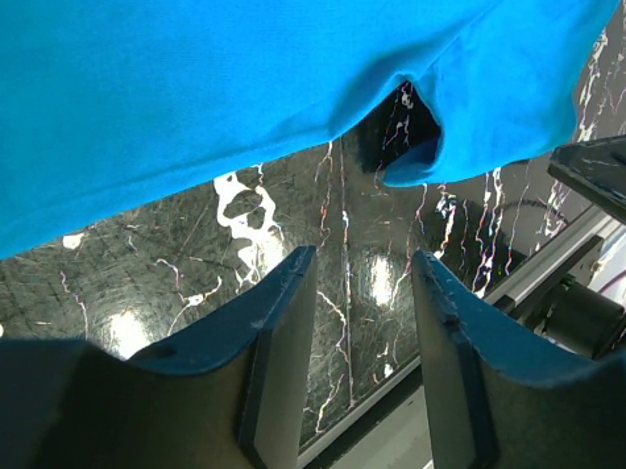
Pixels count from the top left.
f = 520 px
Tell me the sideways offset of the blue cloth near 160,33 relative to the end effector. 0.062 metres to the left.
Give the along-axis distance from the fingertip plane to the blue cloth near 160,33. 0.053 metres.
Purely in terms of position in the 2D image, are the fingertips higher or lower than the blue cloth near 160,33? Lower.
